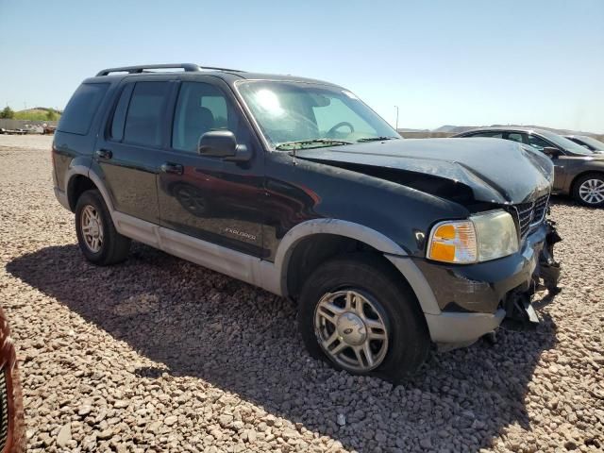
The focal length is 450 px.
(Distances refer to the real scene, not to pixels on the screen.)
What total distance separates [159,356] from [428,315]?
1.86 meters

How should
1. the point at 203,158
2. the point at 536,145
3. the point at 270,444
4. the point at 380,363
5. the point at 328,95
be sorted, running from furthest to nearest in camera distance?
1. the point at 536,145
2. the point at 328,95
3. the point at 203,158
4. the point at 380,363
5. the point at 270,444

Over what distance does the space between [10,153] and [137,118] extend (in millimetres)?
20203

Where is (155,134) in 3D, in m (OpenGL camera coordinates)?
(-1.29, 0.81, -3.97)

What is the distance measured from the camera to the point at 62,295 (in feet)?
13.5

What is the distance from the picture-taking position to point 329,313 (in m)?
2.91

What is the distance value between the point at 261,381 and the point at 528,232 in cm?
200

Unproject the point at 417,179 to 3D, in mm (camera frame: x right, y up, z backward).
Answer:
(666, 269, -2596)

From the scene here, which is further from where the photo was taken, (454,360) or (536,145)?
(536,145)

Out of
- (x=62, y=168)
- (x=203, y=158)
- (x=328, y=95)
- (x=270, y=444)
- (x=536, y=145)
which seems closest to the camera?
(x=270, y=444)

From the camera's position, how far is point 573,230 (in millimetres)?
7000

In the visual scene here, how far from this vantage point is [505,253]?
2564mm

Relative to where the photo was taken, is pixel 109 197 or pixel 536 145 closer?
pixel 109 197

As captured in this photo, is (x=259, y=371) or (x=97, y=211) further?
(x=97, y=211)

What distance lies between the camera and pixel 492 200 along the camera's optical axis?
2508mm

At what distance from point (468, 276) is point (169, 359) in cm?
205

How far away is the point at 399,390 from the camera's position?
2.73 m

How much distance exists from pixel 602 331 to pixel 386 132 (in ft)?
7.93

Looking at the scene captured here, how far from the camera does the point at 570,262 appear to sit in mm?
5309

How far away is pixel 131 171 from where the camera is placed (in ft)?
13.6

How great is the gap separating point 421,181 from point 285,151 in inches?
39.2

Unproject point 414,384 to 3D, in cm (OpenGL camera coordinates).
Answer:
(72, -101, -287)

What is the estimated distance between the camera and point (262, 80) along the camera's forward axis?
3.71m
